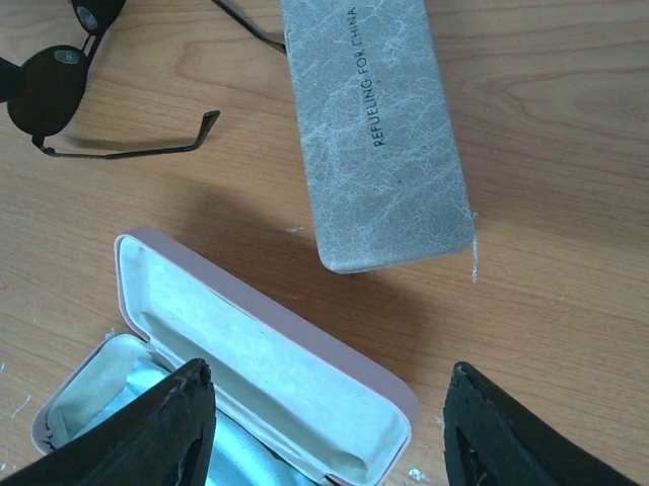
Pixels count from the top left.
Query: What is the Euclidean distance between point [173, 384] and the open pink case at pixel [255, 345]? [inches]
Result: 4.7 inches
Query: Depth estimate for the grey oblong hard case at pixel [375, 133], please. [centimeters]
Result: 16.9 centimeters
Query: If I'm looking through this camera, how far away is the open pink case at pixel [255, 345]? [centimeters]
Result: 19.5 centimeters
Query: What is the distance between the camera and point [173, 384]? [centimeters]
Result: 7.7 centimeters
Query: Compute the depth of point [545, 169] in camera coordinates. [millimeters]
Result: 180 millimeters
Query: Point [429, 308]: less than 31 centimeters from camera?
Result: yes
